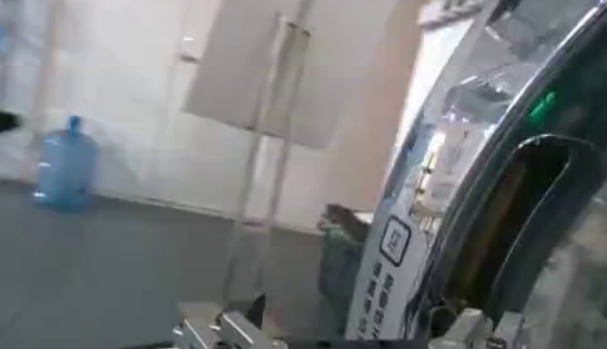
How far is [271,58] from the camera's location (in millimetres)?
1280

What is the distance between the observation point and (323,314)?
1730 millimetres

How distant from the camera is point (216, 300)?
156.9 centimetres

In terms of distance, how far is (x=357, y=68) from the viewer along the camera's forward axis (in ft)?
4.601

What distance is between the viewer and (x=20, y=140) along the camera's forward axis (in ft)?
8.216
